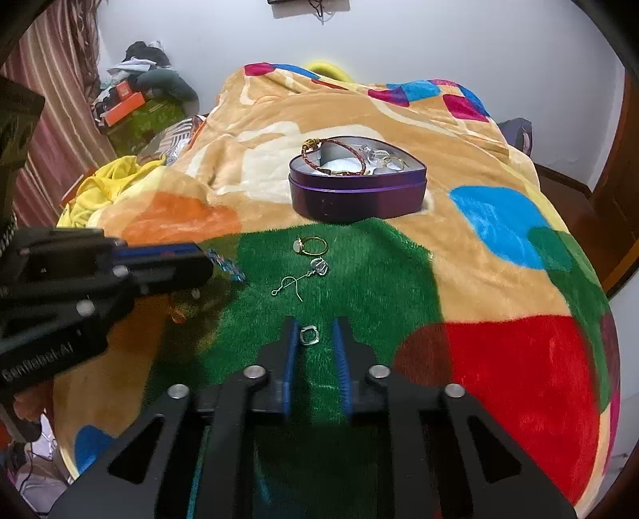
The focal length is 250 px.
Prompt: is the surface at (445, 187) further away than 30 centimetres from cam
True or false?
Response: false

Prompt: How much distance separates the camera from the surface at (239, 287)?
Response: About 14.2 centimetres.

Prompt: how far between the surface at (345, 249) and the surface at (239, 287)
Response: It comes to 6.9 centimetres.

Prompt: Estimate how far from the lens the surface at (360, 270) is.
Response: Approximately 14.0 centimetres.

